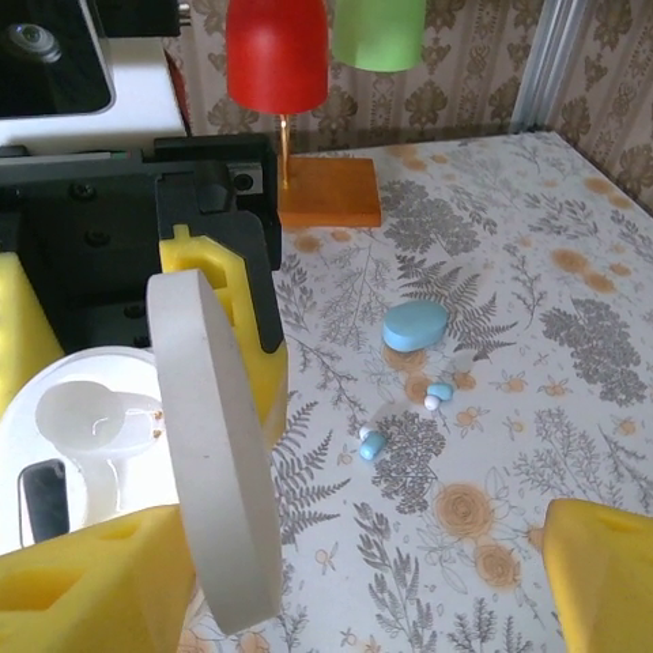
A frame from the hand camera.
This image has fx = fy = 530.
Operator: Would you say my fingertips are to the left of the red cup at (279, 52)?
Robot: nope
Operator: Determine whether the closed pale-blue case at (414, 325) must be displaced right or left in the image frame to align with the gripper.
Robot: left
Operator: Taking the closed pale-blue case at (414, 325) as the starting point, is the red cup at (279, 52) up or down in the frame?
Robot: up
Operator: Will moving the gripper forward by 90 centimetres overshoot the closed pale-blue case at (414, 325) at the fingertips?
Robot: yep
